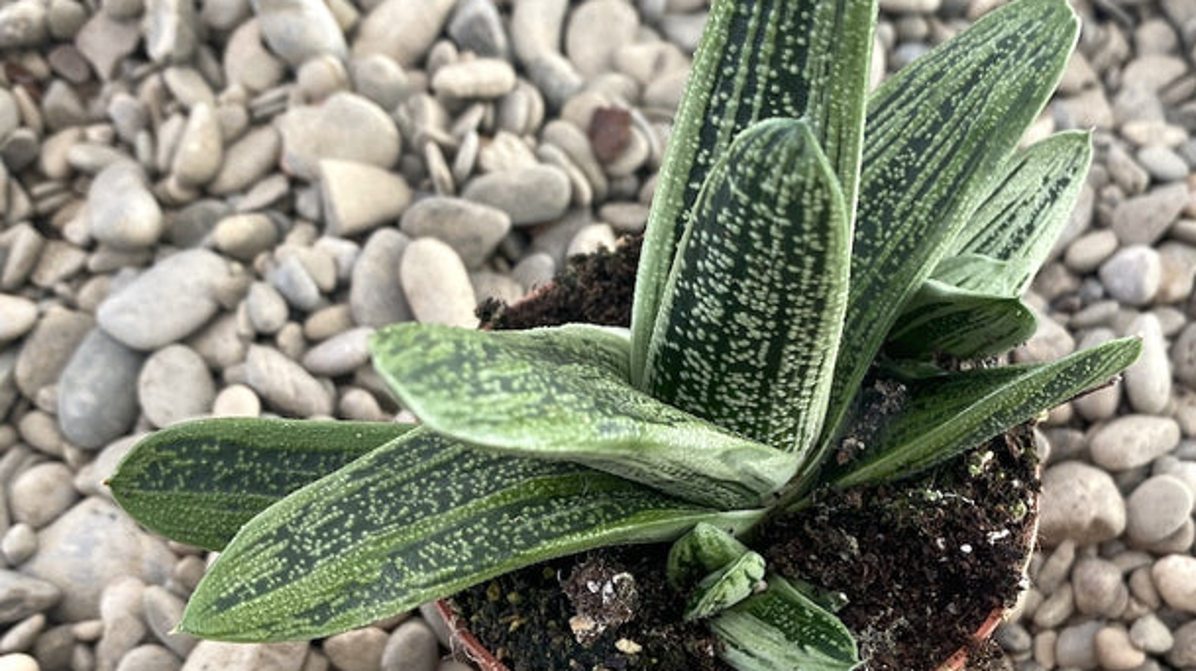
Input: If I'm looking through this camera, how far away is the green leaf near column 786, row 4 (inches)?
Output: Approximately 11.3in.
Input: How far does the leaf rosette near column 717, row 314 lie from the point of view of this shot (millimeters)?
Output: 291mm, roughly.
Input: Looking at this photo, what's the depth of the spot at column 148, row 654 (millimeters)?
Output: Roughly 395mm from the viewpoint.
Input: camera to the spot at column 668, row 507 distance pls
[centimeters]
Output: Roughly 31.3cm.
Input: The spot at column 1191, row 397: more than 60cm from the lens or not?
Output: no
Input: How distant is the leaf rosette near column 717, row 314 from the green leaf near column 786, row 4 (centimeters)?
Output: That's roughly 4.2cm.
